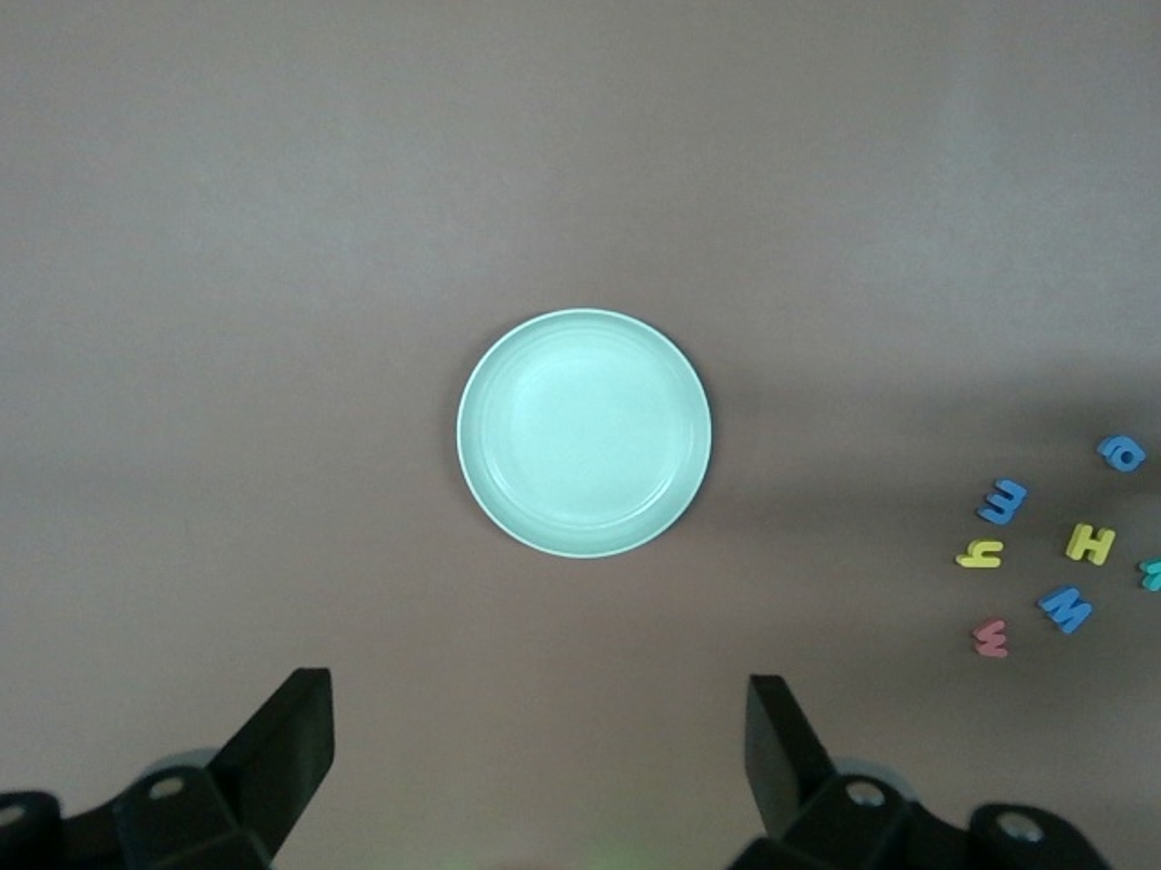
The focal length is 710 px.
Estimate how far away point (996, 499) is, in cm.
58.6
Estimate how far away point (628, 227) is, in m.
0.54
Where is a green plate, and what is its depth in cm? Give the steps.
Location: (583, 430)
Edges: (458, 434), (710, 434)
Span in the image = 710 − 458 = 252 px
True span ≈ 19.8 cm
Distance from the camera = focal length × true span ÷ span in the image = 710 × 19.8 ÷ 252 = 55.8 cm
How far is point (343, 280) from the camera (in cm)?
55.0
